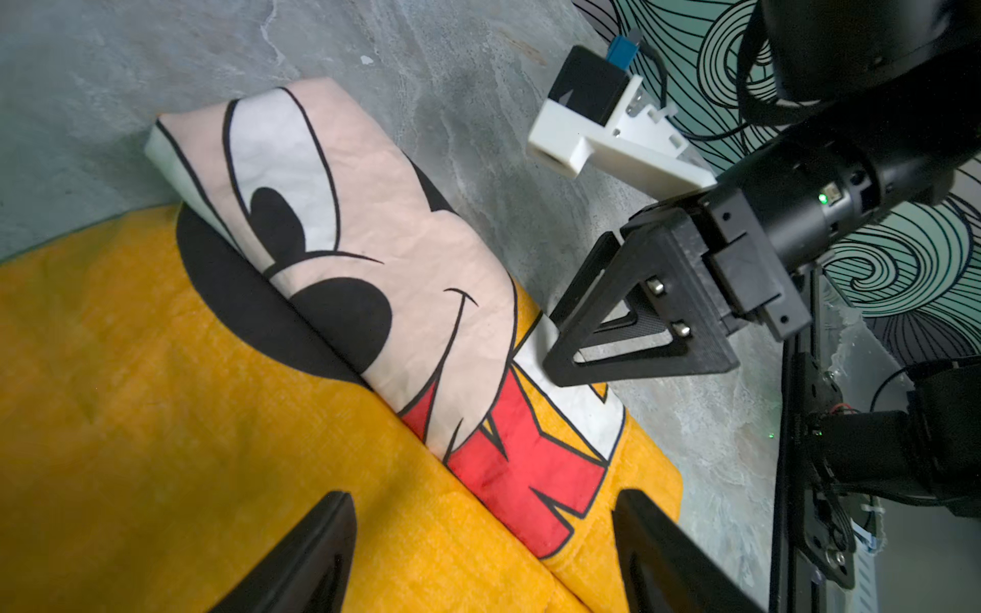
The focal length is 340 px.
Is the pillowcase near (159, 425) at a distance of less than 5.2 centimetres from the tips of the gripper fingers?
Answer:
No.
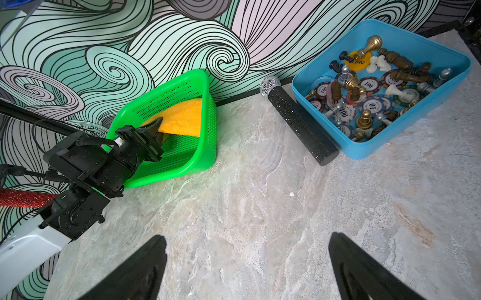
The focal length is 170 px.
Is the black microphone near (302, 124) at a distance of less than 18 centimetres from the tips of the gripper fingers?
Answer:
No.
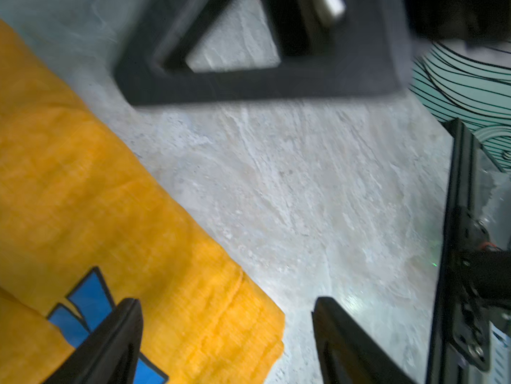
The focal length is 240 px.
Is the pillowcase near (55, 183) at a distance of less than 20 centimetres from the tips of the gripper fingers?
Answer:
Yes.
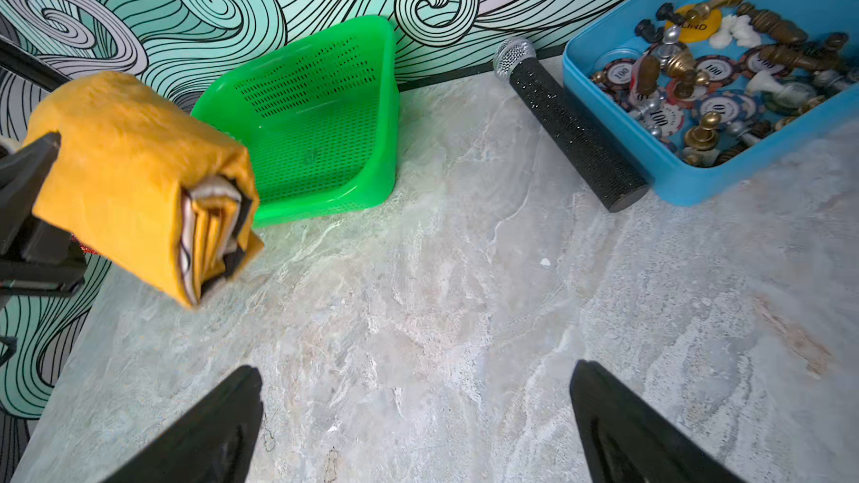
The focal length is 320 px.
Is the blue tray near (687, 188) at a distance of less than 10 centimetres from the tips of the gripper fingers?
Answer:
No.
